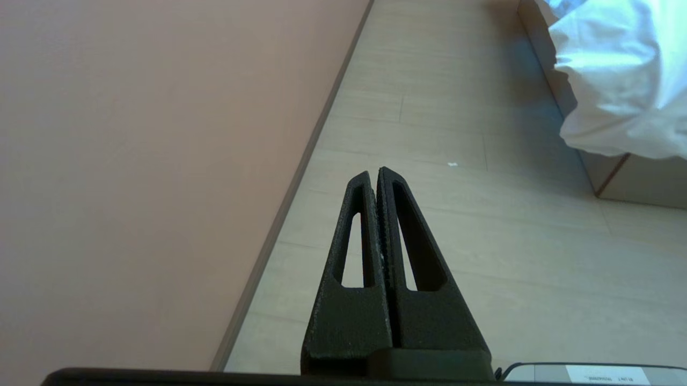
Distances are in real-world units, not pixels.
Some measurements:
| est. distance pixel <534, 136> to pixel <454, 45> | 77 cm. |
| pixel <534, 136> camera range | 124 cm. |
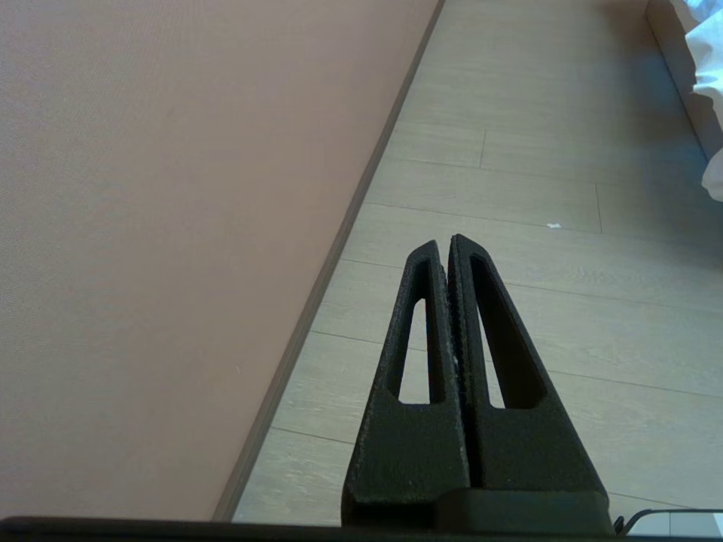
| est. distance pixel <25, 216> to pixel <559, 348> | 82 cm. |
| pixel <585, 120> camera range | 144 cm. |
